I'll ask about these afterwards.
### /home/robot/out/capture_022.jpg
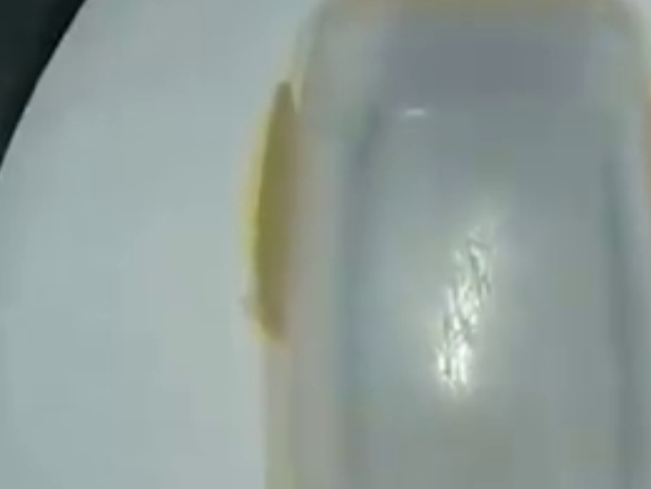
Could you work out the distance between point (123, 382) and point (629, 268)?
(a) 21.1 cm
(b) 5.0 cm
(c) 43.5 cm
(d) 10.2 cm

(a) 21.1 cm

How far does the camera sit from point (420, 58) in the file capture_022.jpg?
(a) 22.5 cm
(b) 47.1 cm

(a) 22.5 cm

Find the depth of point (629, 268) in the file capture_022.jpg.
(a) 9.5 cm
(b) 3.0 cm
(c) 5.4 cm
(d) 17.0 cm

(d) 17.0 cm

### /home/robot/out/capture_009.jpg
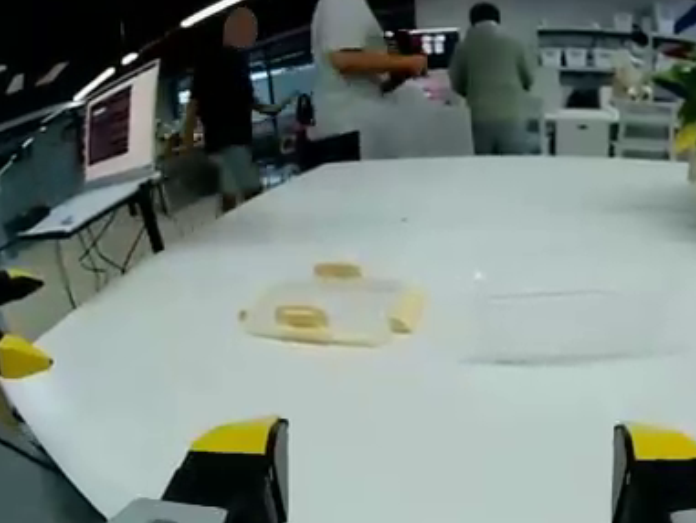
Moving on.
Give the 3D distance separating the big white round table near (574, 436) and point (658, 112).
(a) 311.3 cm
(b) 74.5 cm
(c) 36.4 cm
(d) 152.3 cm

(a) 311.3 cm

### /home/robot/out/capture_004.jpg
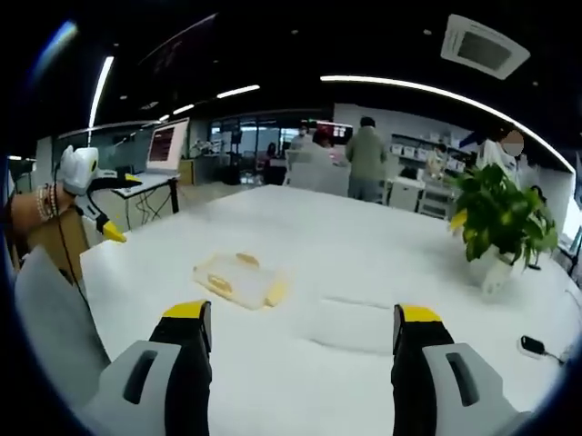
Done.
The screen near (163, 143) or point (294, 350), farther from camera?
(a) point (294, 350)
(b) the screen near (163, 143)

(b) the screen near (163, 143)

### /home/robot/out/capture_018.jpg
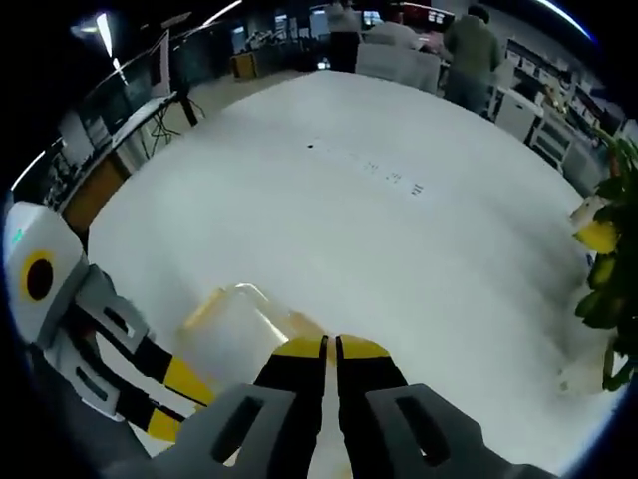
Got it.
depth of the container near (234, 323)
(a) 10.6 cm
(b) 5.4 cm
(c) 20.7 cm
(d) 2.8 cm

(c) 20.7 cm

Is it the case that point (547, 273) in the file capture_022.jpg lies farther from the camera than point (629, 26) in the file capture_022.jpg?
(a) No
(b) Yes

(a) No

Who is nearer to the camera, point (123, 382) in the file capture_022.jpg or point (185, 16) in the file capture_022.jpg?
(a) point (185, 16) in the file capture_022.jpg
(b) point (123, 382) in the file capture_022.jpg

(b) point (123, 382) in the file capture_022.jpg

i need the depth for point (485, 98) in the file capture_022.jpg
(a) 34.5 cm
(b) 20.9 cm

(b) 20.9 cm

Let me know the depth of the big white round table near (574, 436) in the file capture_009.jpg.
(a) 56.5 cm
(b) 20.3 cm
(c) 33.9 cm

(b) 20.3 cm

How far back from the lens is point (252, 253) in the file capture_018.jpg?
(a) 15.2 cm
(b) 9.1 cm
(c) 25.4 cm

(c) 25.4 cm

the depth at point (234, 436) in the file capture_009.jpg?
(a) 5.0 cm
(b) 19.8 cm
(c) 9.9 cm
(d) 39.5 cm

(c) 9.9 cm

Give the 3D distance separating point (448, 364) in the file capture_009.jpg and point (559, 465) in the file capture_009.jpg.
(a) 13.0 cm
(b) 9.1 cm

(a) 13.0 cm

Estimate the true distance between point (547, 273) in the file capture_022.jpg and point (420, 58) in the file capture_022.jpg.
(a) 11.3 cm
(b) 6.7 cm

(a) 11.3 cm

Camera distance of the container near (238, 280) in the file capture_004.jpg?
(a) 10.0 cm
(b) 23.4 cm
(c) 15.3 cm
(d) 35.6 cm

(d) 35.6 cm

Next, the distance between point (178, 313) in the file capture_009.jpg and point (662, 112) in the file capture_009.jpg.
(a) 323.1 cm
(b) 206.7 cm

(a) 323.1 cm

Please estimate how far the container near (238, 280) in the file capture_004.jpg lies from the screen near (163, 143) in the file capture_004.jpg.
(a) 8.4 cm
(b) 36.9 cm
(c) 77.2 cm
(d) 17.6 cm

(c) 77.2 cm

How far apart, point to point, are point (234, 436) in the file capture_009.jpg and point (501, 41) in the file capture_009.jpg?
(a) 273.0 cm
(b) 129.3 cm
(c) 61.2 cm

(a) 273.0 cm

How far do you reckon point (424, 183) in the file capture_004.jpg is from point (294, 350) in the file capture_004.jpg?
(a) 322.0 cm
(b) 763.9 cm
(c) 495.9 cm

(a) 322.0 cm

